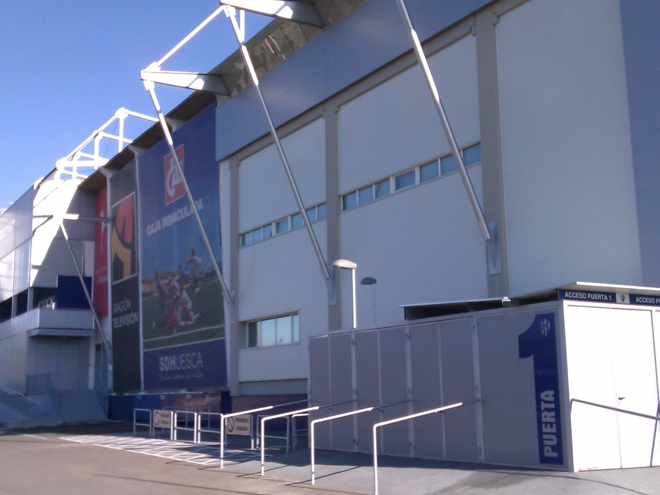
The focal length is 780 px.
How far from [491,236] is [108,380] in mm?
28521

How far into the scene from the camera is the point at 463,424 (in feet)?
47.2

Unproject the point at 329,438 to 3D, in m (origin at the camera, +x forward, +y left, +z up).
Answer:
(17.64, 0.02, -4.30)

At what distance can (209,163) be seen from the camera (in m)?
31.4

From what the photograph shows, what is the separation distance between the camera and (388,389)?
53.5 feet

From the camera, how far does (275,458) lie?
17.2 m

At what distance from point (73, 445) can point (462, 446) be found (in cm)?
1475

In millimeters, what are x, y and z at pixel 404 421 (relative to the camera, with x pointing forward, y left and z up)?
(15823, -1484, -3490)

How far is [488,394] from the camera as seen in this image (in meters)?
13.9

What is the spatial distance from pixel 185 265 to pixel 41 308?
15.1 meters

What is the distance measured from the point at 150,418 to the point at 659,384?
18566mm

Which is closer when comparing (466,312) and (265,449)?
(466,312)

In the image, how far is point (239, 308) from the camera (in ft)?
95.5

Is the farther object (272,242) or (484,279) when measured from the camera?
(272,242)

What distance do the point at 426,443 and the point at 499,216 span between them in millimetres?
5843

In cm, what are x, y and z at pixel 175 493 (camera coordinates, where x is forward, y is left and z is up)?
(1338, 267, -425)

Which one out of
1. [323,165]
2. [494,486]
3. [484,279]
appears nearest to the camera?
[494,486]

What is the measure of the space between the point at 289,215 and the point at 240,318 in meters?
4.82

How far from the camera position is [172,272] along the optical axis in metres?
34.1

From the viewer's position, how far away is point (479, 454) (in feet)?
45.7

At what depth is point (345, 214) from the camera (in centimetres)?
2371

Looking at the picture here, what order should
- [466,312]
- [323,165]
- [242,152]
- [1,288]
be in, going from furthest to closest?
[1,288] → [242,152] → [323,165] → [466,312]
